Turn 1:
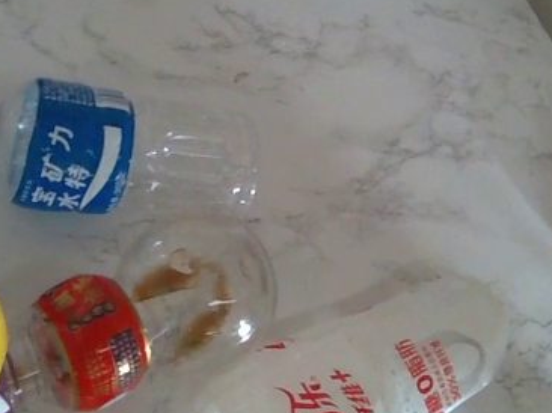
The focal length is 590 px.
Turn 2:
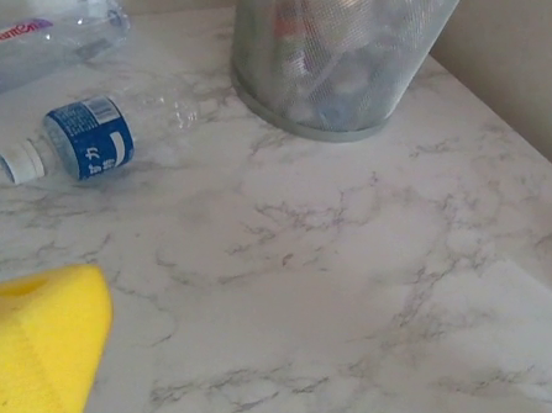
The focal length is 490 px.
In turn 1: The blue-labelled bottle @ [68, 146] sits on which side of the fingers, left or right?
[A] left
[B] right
[A]
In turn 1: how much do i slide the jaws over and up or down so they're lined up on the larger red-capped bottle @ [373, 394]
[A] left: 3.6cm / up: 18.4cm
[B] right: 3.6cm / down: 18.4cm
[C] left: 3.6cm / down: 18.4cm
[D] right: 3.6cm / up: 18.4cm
[B]
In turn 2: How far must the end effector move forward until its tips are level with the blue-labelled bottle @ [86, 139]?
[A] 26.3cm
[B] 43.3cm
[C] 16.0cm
[A]
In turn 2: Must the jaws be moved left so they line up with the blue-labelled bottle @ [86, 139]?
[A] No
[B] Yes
[B]
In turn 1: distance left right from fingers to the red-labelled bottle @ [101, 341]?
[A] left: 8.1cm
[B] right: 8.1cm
[A]
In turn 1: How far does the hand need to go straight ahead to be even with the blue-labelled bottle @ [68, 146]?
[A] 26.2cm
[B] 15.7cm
[B]
